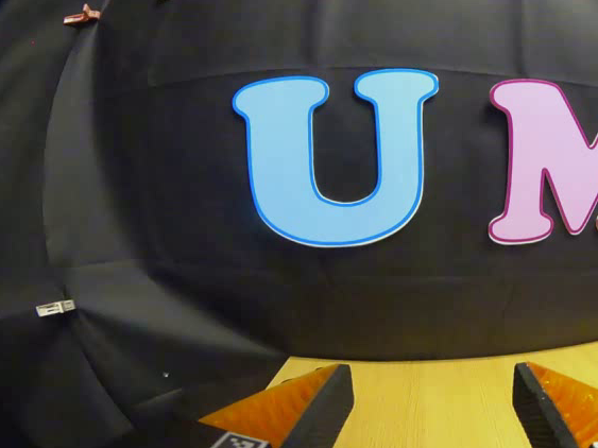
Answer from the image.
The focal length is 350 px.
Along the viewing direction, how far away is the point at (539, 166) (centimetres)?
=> 35.4 centimetres
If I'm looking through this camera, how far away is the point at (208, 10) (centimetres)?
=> 45.2 centimetres
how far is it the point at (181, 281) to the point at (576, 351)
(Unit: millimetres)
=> 755 millimetres
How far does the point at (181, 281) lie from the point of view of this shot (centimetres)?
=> 58.0 centimetres
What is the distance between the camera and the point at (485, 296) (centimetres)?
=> 44.2 centimetres
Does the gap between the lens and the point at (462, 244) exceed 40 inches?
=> No
